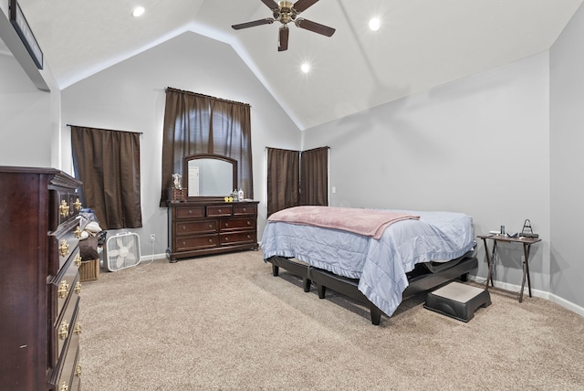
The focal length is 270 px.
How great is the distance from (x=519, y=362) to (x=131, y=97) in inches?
224

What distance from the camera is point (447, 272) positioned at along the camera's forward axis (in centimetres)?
304

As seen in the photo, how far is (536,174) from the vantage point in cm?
309

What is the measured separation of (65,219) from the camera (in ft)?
3.33

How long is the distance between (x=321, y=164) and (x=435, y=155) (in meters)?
2.50

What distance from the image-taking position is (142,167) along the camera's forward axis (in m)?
4.62

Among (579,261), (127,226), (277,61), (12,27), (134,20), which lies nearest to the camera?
(12,27)

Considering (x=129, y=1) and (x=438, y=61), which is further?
(x=438, y=61)

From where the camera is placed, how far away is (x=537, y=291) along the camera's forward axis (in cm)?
306

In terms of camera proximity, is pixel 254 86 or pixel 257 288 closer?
pixel 257 288

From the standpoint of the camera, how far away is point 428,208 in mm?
4133

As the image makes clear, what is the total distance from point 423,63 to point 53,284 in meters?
4.52

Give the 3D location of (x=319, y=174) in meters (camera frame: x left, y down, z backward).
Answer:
(-0.62, -0.46, -6.10)

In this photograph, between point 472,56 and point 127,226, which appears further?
point 127,226

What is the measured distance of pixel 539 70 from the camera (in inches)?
121

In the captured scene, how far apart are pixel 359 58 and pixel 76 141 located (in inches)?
177

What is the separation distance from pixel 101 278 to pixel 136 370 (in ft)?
7.98

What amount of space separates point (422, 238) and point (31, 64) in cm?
405

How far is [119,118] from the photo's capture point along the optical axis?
4.43 m

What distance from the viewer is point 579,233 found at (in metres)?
2.62

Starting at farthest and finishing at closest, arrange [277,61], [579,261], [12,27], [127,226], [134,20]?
1. [277,61]
2. [127,226]
3. [134,20]
4. [579,261]
5. [12,27]

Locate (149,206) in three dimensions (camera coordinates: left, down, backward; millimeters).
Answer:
(2436, 195, -4680)

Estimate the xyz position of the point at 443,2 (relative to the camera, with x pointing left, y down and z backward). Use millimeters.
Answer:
(-1723, -2189, -3111)
